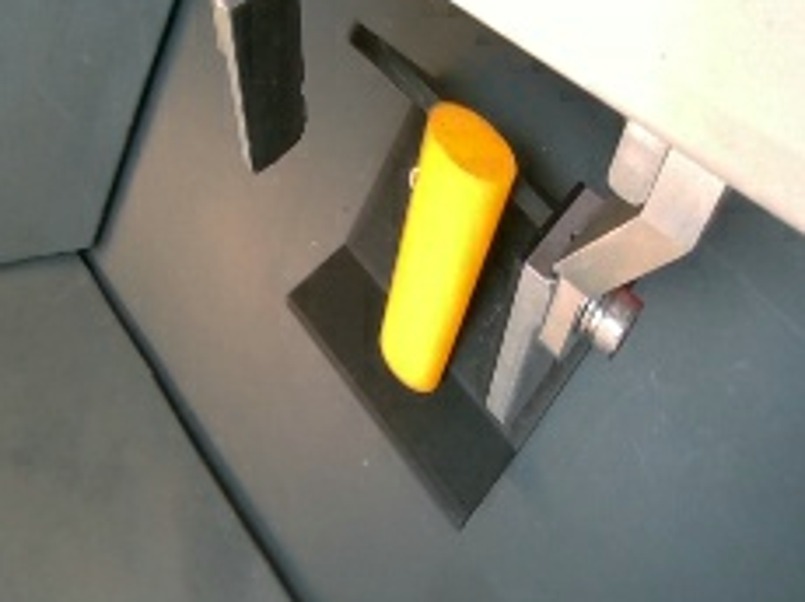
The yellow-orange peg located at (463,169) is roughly 0.03 m across.
